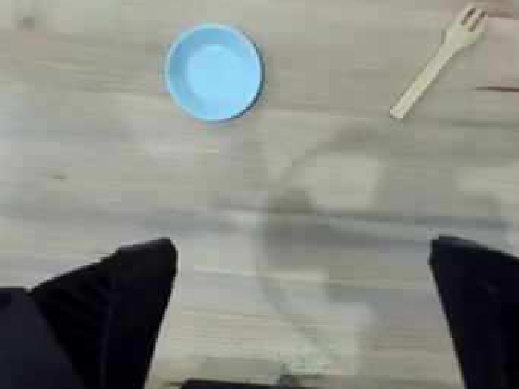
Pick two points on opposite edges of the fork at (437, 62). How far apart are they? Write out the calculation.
True size ~ 11.8 cm
Endpoints: (393, 118), (483, 5)
Apparent size = sqrt((483 - 393)**2 + (118 - 5)**2) = 144 px
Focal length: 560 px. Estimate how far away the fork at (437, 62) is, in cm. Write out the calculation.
Depth = focal length * true size / apparent size = 560 * 11.8 / 144 = 45.9 cm
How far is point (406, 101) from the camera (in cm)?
47.0
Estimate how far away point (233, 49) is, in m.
0.463
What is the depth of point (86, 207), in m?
0.482
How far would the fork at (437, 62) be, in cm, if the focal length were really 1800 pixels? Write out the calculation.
Depth = focal length * true size / apparent size = 1800 * 11.8 / 144 = 147.5 cm
